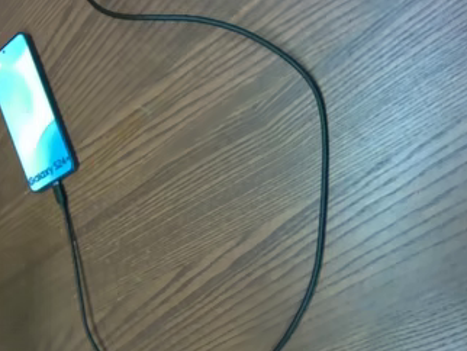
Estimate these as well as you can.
What size is the phone along its longest edge?
around 15.7 cm
